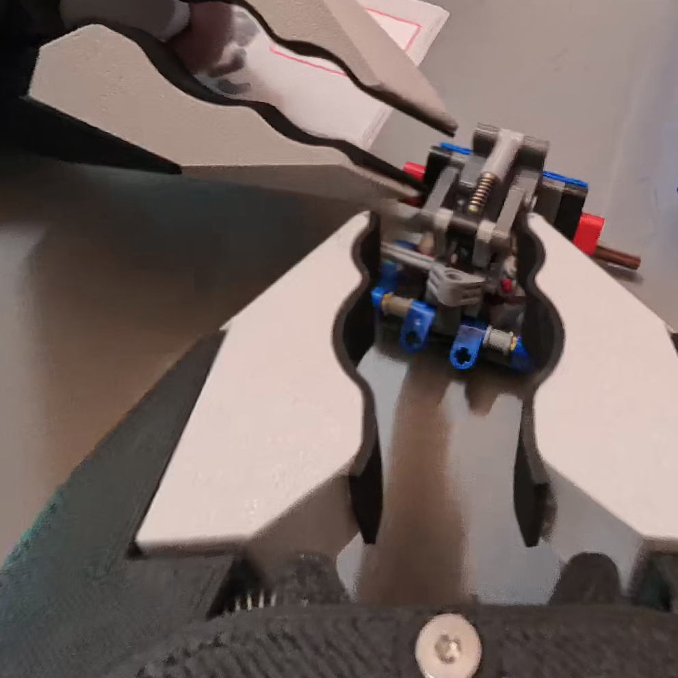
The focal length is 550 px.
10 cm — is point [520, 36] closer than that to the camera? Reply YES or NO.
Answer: NO
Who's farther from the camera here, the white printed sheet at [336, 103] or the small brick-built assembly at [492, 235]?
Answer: The white printed sheet, by depth.
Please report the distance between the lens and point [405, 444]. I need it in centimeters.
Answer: About 17.4 cm.
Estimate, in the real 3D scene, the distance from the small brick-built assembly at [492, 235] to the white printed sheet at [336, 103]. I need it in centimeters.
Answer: 13.4 cm
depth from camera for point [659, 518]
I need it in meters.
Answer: It's about 0.061 m away.
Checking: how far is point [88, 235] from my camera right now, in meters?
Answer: 0.240 m or so.
